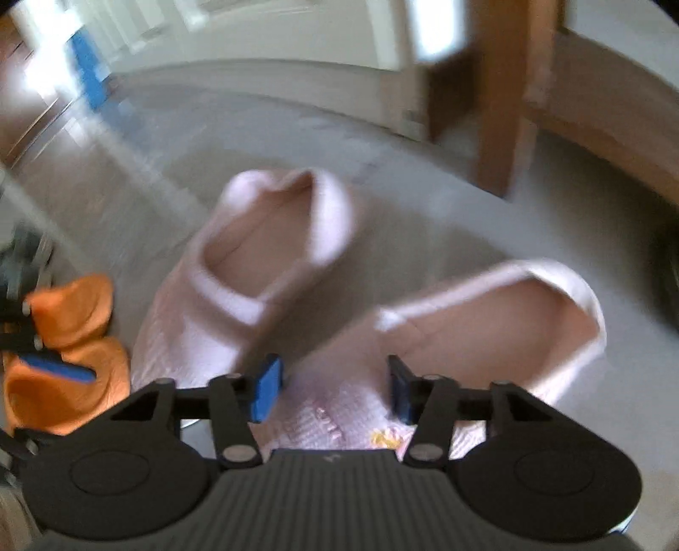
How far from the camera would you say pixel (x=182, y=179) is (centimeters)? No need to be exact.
41 centimeters
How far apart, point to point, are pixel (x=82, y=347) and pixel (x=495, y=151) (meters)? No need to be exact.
0.43 meters
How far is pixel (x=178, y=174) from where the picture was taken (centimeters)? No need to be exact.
42 centimeters
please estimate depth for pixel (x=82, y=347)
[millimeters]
245 millimeters
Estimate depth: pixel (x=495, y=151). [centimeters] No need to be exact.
22 centimeters
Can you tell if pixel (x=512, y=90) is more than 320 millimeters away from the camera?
Nope
